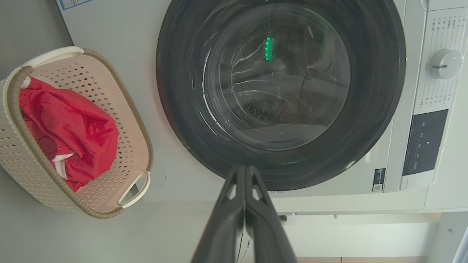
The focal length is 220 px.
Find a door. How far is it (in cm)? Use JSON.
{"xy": [281, 81], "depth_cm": 41.9}
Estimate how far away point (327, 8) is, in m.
0.324
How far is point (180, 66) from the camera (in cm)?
37.8
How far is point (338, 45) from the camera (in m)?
0.356
